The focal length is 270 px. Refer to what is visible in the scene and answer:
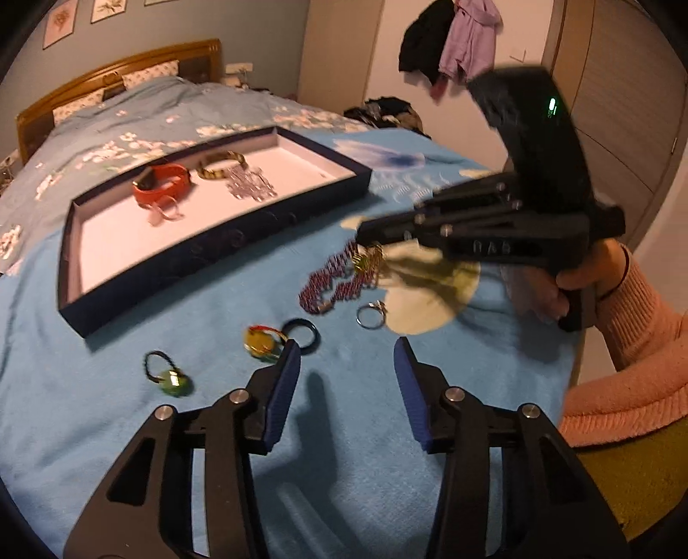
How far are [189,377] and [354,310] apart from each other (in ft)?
0.36

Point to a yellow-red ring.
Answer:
(260, 342)

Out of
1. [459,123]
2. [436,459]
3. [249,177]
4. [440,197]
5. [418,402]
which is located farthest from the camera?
[459,123]

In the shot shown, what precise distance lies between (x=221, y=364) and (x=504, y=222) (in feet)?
0.55

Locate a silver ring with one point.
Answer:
[372,316]

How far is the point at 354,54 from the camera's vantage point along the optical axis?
153.5 centimetres

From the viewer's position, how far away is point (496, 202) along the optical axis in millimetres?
156

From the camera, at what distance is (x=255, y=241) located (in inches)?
7.75

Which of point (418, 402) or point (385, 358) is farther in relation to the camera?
point (385, 358)

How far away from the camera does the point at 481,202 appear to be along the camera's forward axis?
16.2 cm

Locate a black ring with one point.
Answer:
(303, 333)

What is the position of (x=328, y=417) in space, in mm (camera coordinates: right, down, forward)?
(-9, 70, 120)

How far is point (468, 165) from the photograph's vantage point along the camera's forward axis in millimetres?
425

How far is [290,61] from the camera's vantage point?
1.87 metres

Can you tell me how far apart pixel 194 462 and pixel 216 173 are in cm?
27.3

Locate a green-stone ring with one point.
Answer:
(172,381)

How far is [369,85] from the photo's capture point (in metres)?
1.63

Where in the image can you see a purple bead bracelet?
[331, 284]

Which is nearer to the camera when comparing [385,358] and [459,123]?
[385,358]

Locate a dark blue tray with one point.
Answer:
(215, 250)

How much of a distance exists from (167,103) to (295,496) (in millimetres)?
1753

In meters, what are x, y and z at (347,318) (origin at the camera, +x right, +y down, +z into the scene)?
(0.000, 0.026, 0.164)

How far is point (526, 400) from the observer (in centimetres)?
13.4
